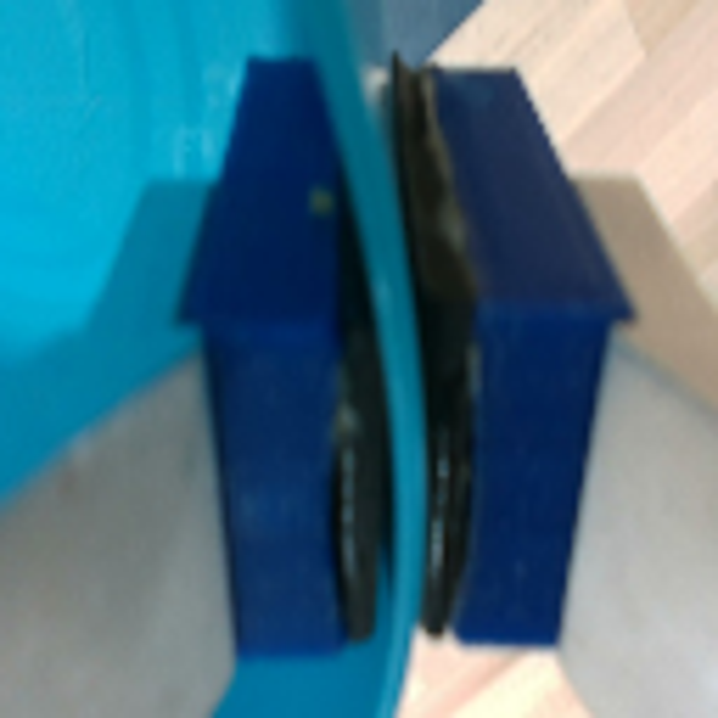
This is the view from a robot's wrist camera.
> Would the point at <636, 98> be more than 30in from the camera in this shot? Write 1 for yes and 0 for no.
0
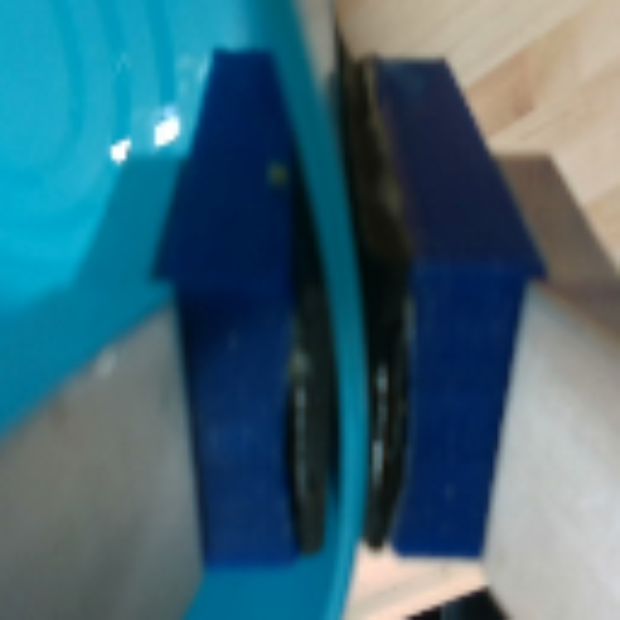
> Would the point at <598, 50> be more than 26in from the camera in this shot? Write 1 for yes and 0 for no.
0
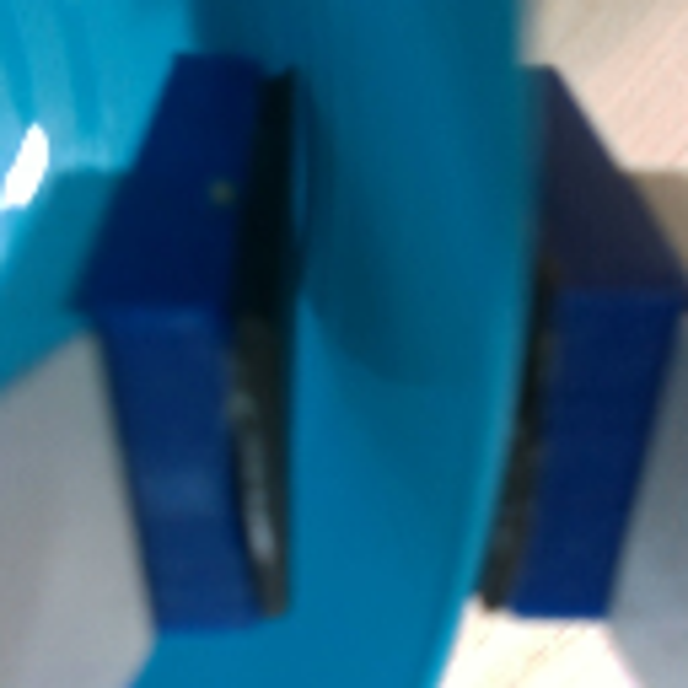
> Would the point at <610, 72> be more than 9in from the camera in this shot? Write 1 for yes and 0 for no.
0
